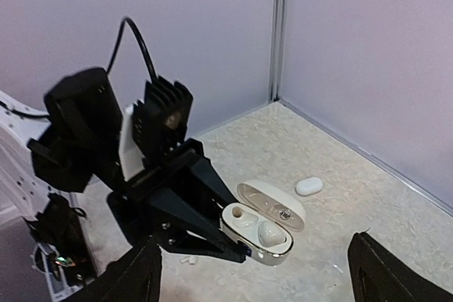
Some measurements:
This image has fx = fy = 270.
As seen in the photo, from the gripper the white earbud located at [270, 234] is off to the right.
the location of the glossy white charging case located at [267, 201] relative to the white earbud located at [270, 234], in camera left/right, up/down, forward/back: 1 mm to the left, 15 mm up and 19 mm forward
